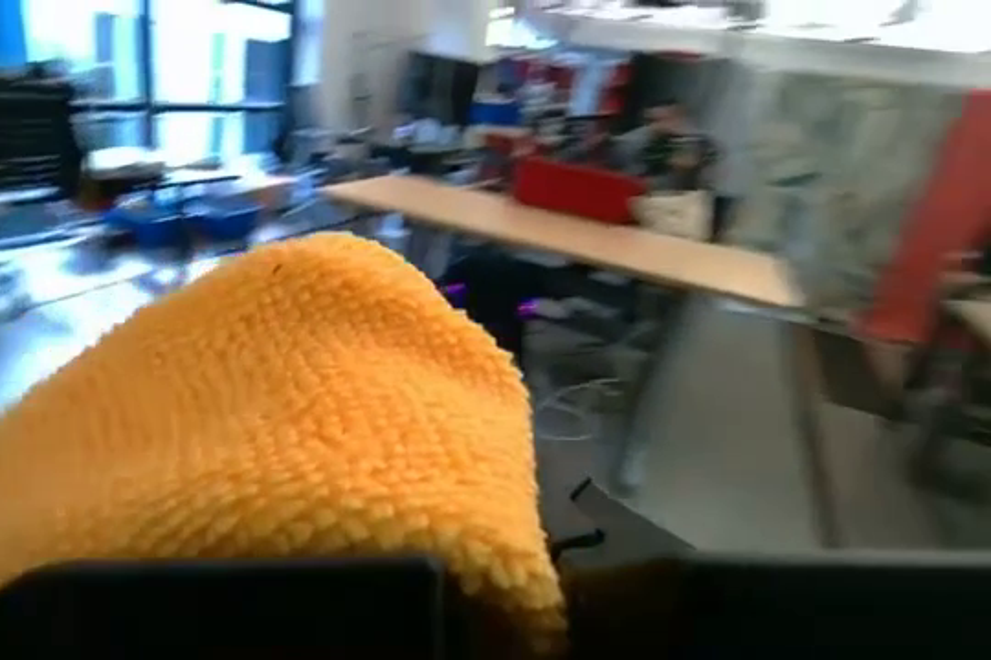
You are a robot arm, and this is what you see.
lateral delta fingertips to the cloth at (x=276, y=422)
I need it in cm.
Left by 2.8 centimeters
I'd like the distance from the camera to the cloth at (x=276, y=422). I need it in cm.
7.3 centimeters
